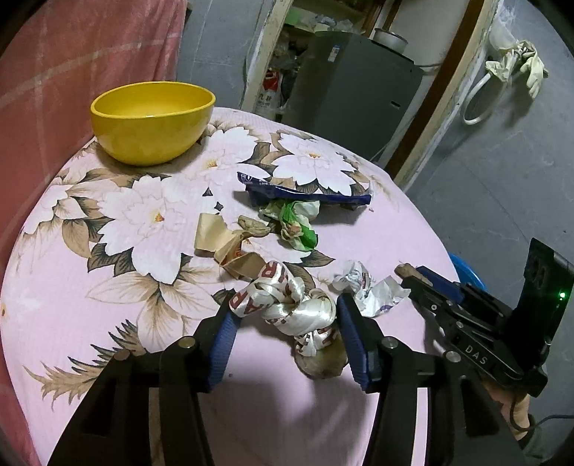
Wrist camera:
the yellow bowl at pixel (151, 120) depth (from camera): 5.7 inches
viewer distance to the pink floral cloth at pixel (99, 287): 3.9 inches
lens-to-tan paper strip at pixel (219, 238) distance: 5.9 inches
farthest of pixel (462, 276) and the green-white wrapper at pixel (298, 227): pixel (462, 276)
